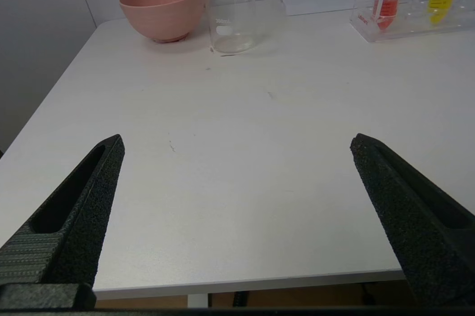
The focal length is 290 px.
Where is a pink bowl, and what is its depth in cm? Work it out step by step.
Pixel: (162, 13)
Edge pixels: (127, 17), (200, 17)
Apparent size = 200 - 127 = 73 px
Real size ≈ 12.1 cm
Depth = focal length * real size / apparent size = 290 * 12.1 / 73 = 48.1 cm
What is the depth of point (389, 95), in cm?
33.4
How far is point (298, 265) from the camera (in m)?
0.211
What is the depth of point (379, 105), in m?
0.324
